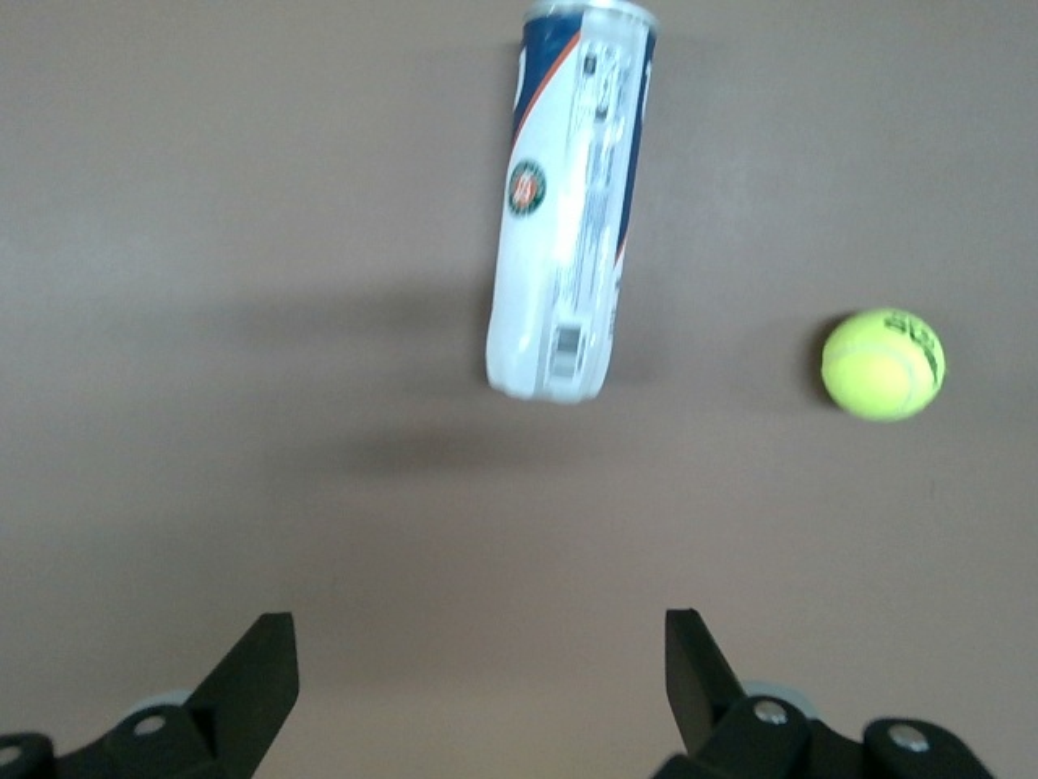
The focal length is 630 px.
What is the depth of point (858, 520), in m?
0.440
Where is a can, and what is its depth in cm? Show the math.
Pixel: (586, 60)
Opposite edges: (504, 190), (630, 206)
Size in the image = √((630 - 504)² + (206 - 190)²) = 127 px
Physical size ≈ 7.1 cm
Distance = focal length · physical size / size in the image = 630 · 7.1 / 127 = 35.2 cm
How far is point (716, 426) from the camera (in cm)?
43.0
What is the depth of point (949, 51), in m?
0.377
